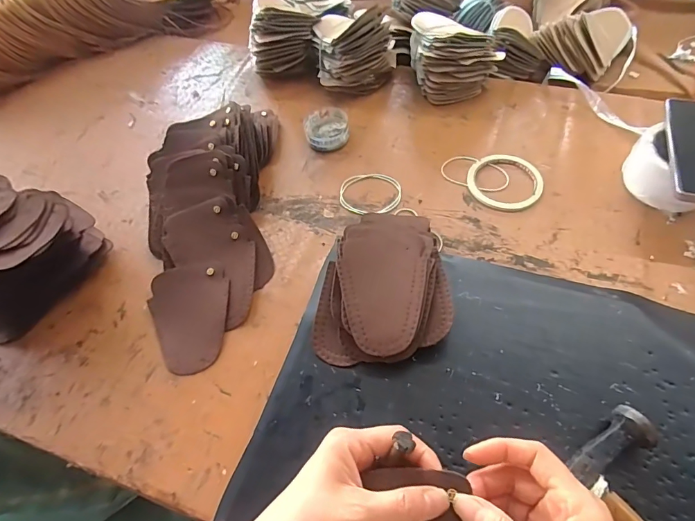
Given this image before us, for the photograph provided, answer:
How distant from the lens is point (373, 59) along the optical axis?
628 mm

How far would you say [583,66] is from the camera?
626mm

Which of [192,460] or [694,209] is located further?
[694,209]

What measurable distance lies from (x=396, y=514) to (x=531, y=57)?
0.673 meters

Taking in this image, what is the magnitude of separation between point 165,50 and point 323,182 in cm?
50.8

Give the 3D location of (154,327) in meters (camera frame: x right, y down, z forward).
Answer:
(-0.214, 0.074, 0.460)

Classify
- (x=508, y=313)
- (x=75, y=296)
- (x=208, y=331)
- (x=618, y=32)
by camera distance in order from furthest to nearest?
1. (x=618, y=32)
2. (x=75, y=296)
3. (x=208, y=331)
4. (x=508, y=313)

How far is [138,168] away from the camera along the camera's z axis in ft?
2.041

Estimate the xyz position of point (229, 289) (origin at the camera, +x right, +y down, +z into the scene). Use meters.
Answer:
(-0.133, 0.033, 0.466)

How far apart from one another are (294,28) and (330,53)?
84mm

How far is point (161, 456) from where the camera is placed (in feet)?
1.272

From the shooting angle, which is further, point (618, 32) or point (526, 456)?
point (618, 32)

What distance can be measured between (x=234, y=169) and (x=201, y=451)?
1.057 ft

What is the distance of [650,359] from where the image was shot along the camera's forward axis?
1.187 feet

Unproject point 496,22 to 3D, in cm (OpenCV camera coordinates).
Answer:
(25.1, -39.9, 66.5)

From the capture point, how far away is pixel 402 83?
654mm

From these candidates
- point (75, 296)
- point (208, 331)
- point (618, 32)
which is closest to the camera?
point (208, 331)

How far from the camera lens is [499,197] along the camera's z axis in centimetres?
50.8

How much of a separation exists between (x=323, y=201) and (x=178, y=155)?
0.197 meters

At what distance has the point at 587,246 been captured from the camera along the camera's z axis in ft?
1.488

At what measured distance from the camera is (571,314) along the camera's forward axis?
38.9cm

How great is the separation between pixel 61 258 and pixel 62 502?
479mm

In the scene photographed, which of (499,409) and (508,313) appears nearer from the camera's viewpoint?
(499,409)
